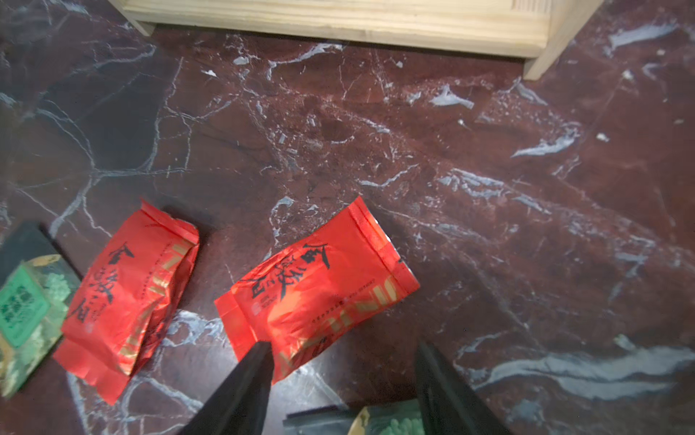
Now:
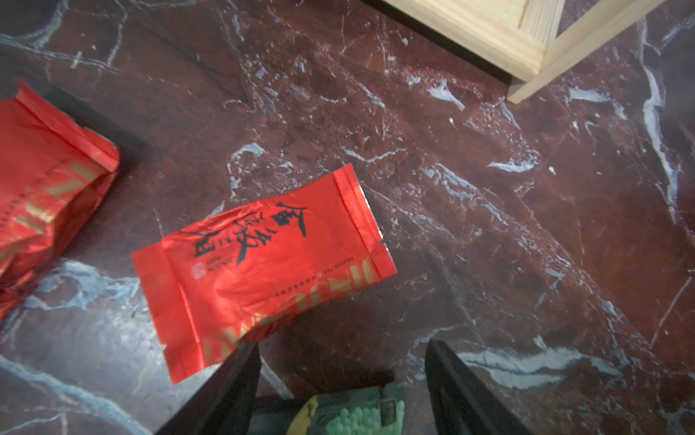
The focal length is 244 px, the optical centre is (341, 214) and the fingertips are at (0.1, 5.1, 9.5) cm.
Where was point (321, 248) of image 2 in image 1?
[345, 275]
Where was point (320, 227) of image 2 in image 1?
[341, 258]
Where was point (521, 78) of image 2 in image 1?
[529, 56]
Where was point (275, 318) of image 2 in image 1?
[316, 341]
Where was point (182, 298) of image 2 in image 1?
[250, 330]
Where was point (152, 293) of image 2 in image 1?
[230, 328]
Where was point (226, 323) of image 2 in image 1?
[279, 348]
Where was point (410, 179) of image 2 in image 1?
[427, 192]
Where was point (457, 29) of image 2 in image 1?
[441, 39]
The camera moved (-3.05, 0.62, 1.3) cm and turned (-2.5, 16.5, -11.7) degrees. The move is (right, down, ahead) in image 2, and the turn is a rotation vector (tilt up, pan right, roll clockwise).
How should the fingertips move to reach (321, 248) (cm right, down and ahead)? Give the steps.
Match in image 1: (345, 275)
Lens distortion: small
Corrected for the turn = (345, 275) rotated by (2.5, -16.5, 11.7) degrees = (262, 258)
Parallax in x = 262 - 321 = -59 px
Pixels from centre = 262 - 341 = -79 px
Depth = (focal length × move right - pixels from centre × move ahead) / parallax = (244 × (-3.05) - (-79) × 1.3) / (-59) = (-744.2 - (-102.7)) / (-59) = -641.5 / (-59) = 10.9 cm
Right of the camera = (x - centre x) × depth / focal length = (321 - 341) × 10.9 / 244 = -0.9 cm
Down from the camera = (y - centre y) × depth / focal length = (248 - 214) × 10.9 / 244 = 1.5 cm
Offset = (right, down, depth) - fingertips = (-0.9, 1.5, 10.9) - (0.1, 5.1, 9.5) = (-1.0, -3.6, 1.4) cm
Between the fingers? no
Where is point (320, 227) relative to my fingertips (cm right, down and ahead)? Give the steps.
Match in image 1: (341, 258)
Lens distortion: small
Corrected for the turn = (341, 258) rotated by (2.5, -16.5, 11.7) degrees = (261, 241)
Parallax in x = 261 - 320 = -59 px
Pixels from centre = 261 - 341 = -80 px
Depth = (focal length × move right - pixels from centre × move ahead) / parallax = (244 × (-3.05) - (-80) × 1.3) / (-59) = (-744.2 - (-104)) / (-59) = -640.2 / (-59) = 10.9 cm
Right of the camera = (x - centre x) × depth / focal length = (320 - 341) × 10.9 / 244 = -0.9 cm
Down from the camera = (y - centre y) × depth / focal length = (227 - 214) × 10.9 / 244 = 0.6 cm
Offset = (right, down, depth) - fingertips = (-0.9, 0.6, 10.9) - (0.1, 5.1, 9.5) = (-1.0, -4.5, 1.4) cm
Between the fingers? no
